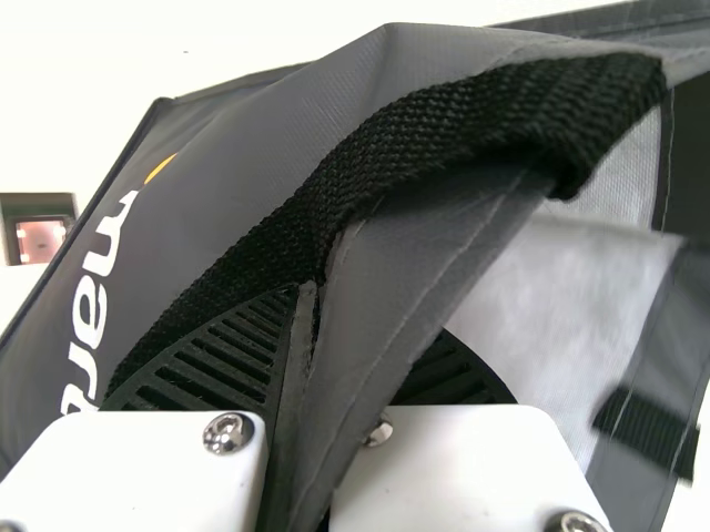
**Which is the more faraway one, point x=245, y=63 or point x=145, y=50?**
For point x=245, y=63 versus point x=145, y=50, the deeper object is point x=245, y=63.

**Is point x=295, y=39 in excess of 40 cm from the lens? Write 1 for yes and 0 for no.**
1

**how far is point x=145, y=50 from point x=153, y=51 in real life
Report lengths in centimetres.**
The Euclidean distance from point x=153, y=51 to point x=145, y=50 measures 0.9 cm.

